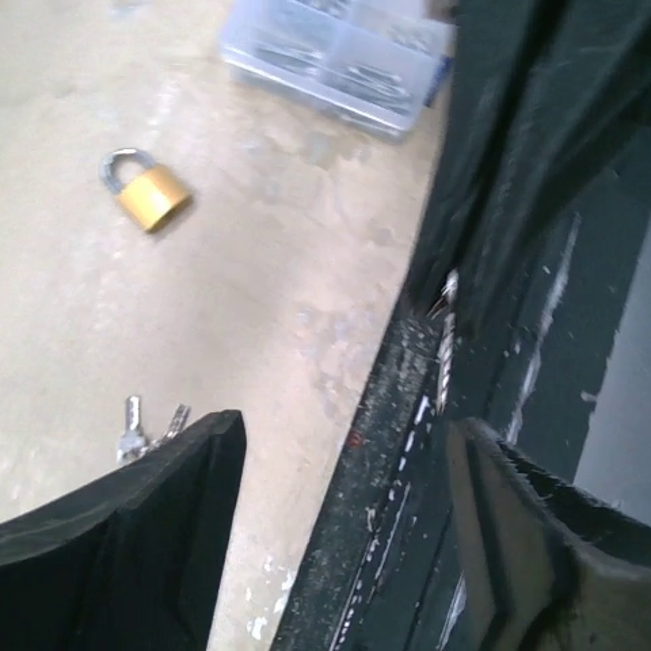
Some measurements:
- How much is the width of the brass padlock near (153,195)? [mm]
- roughly 36 mm
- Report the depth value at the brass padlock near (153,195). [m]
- That's 0.368 m.
